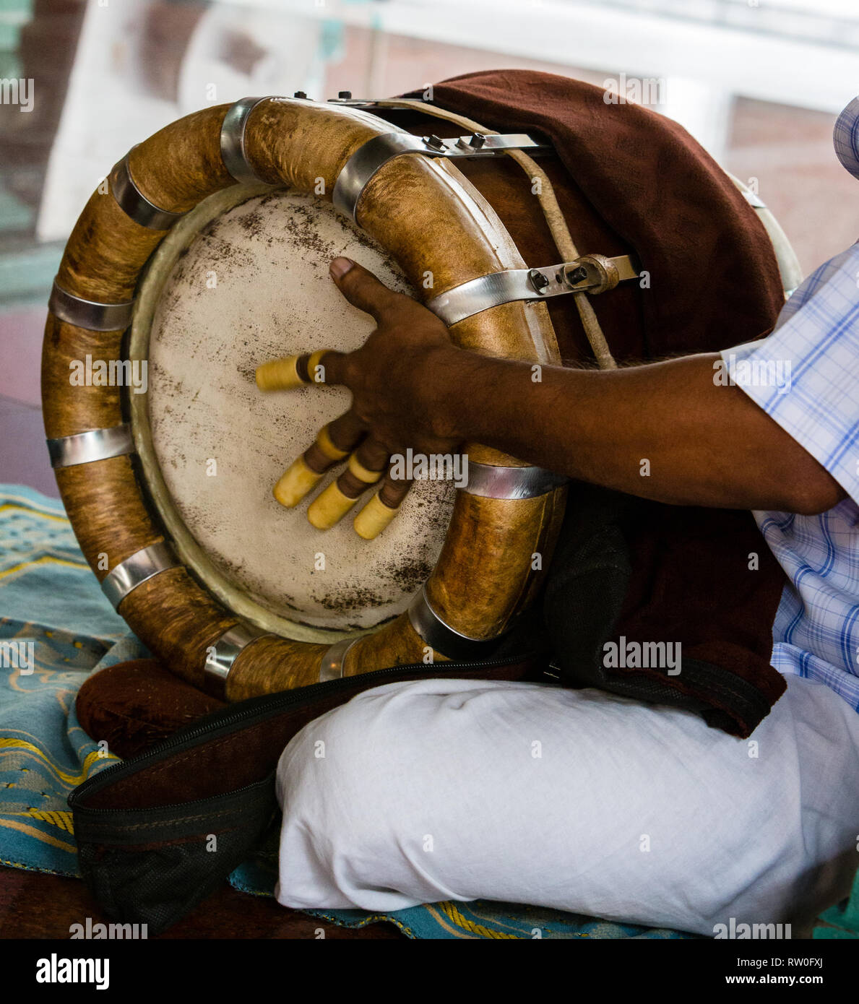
What's the distance from my viewpoint to the wooden drum shell at pixel column 420, row 244 in inches? Leave out the unit. -> 41.9
How far does the camera sit from the rope cord on drum at pixel column 550, row 218 in inches? Leave out the unit. -> 44.5
I'd like the distance from the camera to the metal clamp at pixel column 416, row 144. In inches, please. Leave out the unit. -> 43.1
Can you tell how far the brown cloth at pixel column 679, row 316 is from the camera in inches? Leave out the unit. -> 45.6
depth from camera for the brown cushion at pixel column 139, row 705
In inches, please. Leave out the unit. -> 48.6
Depth to the black bag at pixel column 213, row 794, please. In inches, please. Leave out the unit. -> 43.2
Please tell me whether the surface at column 355, row 820 or the surface at column 674, row 178 is farther from the camera. -> surface at column 674, row 178
How far away does the surface at column 641, row 305 sit from the point where this was shot in inches? Leave out the unit. -> 45.8
